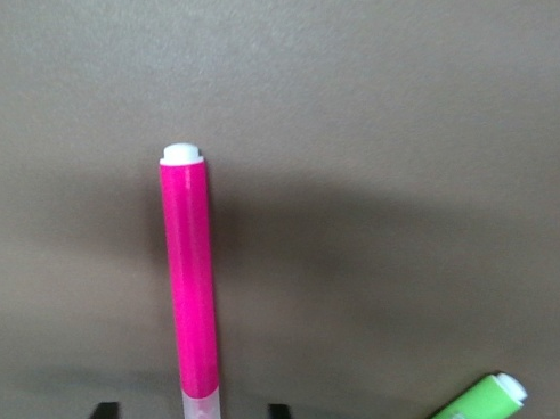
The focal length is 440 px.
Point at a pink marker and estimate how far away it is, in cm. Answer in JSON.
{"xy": [183, 164], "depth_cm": 14.7}
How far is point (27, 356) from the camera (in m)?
0.186
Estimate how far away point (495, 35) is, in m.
0.141
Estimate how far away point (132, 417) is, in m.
0.195
